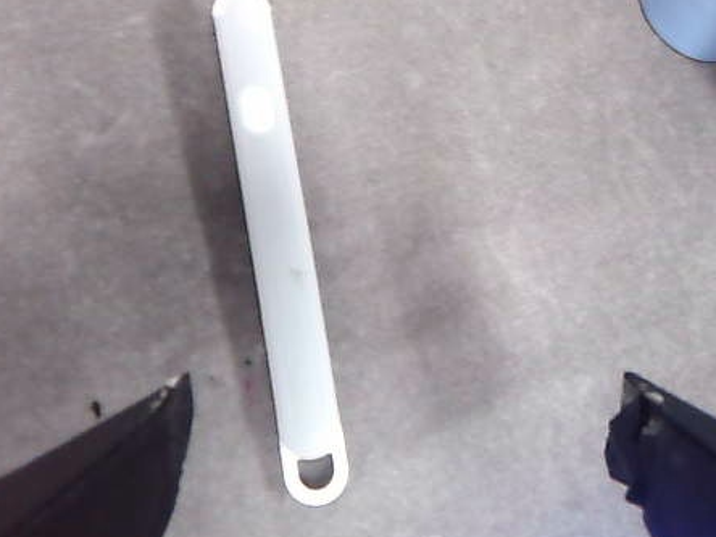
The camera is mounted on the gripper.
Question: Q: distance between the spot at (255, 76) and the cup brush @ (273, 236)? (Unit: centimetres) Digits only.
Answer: 5.2

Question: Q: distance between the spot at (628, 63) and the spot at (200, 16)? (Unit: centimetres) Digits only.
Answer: 17.5

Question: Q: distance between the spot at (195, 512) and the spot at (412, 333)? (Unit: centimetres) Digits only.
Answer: 16.4

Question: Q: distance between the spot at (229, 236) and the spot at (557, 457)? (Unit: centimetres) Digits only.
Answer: 16.5

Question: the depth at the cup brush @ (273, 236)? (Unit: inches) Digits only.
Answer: 9.3

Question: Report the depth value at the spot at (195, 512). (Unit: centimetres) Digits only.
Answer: 8.7

